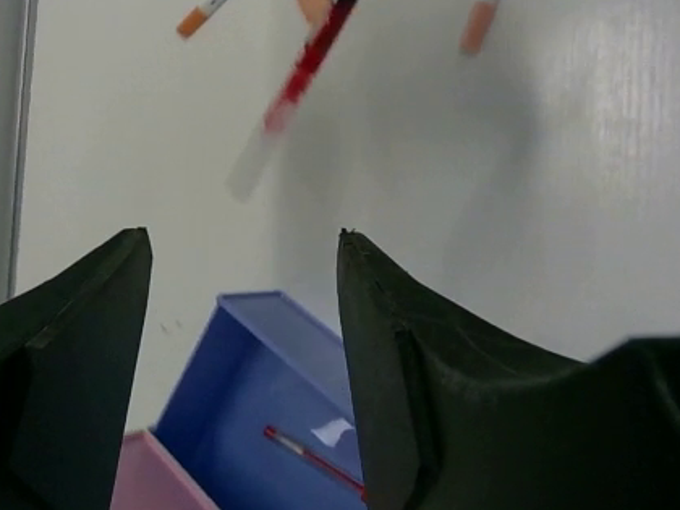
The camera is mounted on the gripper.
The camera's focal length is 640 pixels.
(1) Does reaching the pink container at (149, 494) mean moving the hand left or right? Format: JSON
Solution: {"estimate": "left"}
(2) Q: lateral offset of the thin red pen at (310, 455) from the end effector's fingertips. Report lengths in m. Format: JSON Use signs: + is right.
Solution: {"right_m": 0.038}
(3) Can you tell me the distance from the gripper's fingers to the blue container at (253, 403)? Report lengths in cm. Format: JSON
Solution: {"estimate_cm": 36.5}
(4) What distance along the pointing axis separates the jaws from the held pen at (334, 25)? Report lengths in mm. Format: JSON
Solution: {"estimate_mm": 113}
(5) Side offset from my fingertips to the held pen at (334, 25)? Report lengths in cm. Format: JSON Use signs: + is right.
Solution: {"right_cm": 3.3}
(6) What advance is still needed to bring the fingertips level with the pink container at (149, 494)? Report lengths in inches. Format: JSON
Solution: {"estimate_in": 0.6}
